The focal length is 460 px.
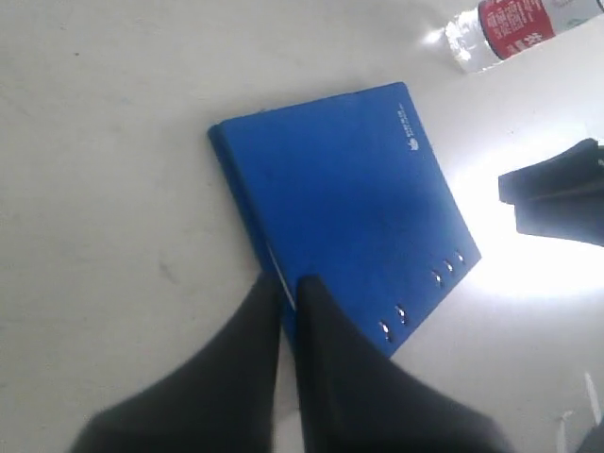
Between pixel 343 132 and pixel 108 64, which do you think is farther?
pixel 343 132

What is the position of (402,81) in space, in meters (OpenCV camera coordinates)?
(0.084, -0.101, 0.382)

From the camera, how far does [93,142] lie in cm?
19.6

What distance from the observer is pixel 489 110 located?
486mm

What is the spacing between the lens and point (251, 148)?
230 mm

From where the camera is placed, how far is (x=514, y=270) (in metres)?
0.436

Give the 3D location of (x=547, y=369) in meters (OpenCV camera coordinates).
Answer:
(0.231, 0.153, 0.438)

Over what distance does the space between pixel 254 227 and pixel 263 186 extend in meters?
0.021

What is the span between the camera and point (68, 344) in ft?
0.557

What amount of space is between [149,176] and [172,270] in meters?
0.043

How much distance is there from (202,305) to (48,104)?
105 millimetres

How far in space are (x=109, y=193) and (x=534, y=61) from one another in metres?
0.620

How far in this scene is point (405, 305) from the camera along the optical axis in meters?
0.276

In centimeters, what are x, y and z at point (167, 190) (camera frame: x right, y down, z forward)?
(-6.1, -0.7, 21.2)

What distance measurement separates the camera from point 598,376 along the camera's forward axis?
1.743 feet

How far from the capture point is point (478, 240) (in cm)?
40.0

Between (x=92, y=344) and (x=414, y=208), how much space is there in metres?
0.210

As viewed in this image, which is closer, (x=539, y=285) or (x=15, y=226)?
(x=15, y=226)

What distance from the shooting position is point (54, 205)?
17.9cm

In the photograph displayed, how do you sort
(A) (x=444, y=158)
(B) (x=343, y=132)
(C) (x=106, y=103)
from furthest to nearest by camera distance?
1. (A) (x=444, y=158)
2. (B) (x=343, y=132)
3. (C) (x=106, y=103)

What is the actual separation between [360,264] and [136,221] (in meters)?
0.122

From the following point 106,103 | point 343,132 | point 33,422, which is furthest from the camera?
point 343,132

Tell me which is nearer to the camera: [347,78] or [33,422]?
[33,422]
